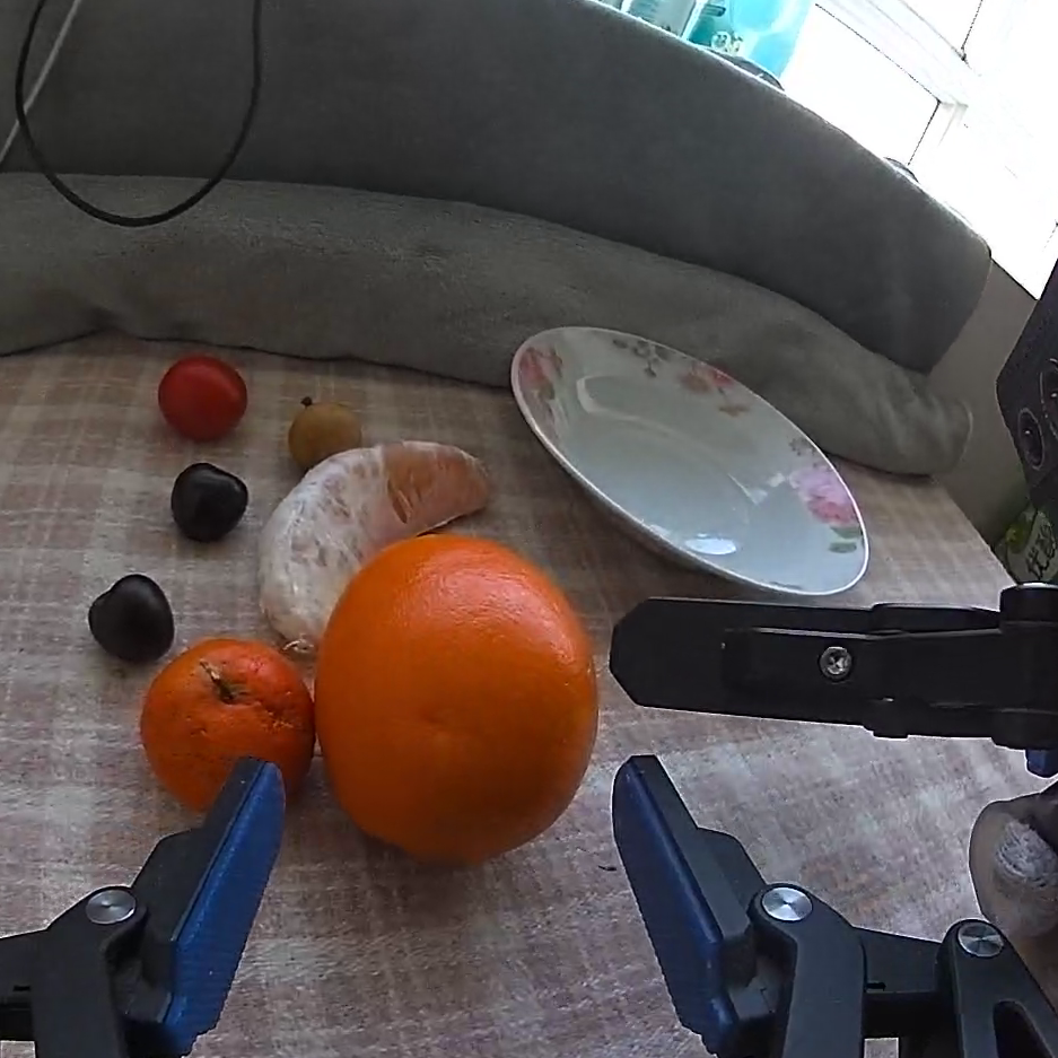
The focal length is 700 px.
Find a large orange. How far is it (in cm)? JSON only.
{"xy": [460, 704], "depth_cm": 12.9}
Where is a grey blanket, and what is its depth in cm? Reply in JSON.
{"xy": [246, 254], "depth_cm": 24.9}
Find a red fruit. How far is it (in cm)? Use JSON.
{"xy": [202, 398], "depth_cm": 23.0}
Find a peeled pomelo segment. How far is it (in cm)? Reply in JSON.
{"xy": [365, 499], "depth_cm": 21.7}
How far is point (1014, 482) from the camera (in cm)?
59.2
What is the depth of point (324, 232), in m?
0.258
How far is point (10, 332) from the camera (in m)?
0.237
